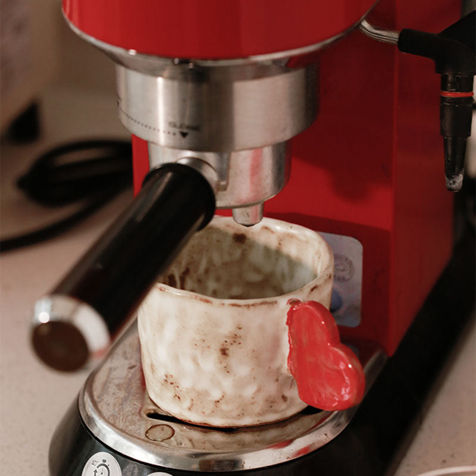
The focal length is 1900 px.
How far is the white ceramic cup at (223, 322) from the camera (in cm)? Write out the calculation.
Endpoints: (229, 217), (229, 427)
Real span: about 9.3 cm
Apparent span = 427 - 217 = 210 px
Distance from the camera = focal length * real span / apparent span = 1900 * 9.3 / 210 = 84.1 cm
